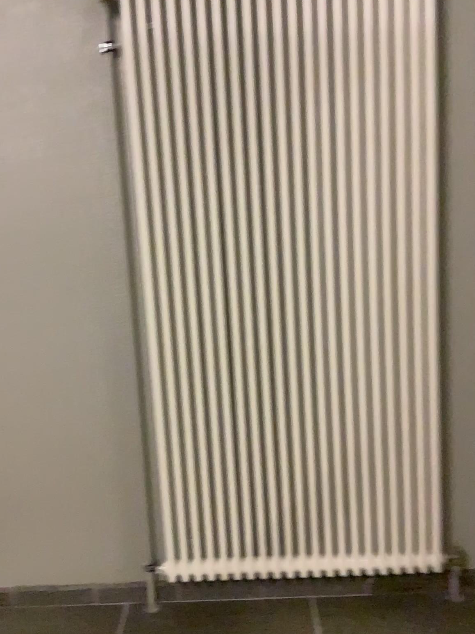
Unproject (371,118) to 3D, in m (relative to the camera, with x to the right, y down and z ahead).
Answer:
(0.41, -0.61, 2.02)

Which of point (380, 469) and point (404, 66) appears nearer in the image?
point (404, 66)

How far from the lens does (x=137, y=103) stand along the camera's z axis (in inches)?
78.6

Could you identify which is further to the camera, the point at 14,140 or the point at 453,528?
the point at 453,528

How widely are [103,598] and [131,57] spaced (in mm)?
1875

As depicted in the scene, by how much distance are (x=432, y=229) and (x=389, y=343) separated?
15.5 inches

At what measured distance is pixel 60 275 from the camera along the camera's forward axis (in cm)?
222

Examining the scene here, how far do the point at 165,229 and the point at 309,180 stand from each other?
0.48 m

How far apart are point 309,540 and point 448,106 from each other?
153cm

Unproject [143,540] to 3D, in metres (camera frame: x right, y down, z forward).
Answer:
(-0.34, 0.82, 2.41)

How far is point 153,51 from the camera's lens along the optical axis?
1.97 m

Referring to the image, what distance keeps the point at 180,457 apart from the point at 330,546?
60 cm

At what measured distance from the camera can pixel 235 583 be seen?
2.42 metres

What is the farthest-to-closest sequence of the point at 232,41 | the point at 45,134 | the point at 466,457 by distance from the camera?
the point at 466,457 > the point at 45,134 > the point at 232,41

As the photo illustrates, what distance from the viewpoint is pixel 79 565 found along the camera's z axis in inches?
95.6

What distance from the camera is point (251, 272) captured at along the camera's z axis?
2111 mm

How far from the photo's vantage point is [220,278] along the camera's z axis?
212 cm

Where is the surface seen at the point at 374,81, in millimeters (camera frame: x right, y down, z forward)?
(421, -724, 1999)

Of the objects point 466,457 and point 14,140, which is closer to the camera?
point 14,140

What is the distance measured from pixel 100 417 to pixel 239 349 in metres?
0.56

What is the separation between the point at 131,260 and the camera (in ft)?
7.24

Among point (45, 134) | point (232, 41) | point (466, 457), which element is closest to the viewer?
point (232, 41)

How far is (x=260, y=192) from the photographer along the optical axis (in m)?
2.08
